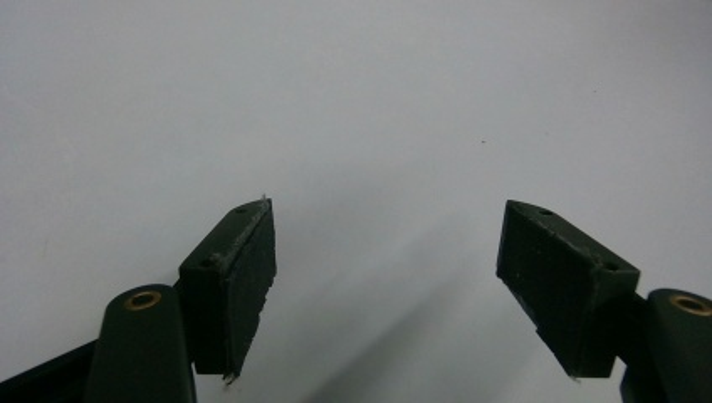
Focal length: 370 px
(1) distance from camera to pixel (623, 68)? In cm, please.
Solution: 23.8
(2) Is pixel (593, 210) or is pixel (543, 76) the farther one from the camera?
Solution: pixel (543, 76)
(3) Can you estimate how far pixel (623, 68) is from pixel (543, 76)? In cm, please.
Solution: 6.6
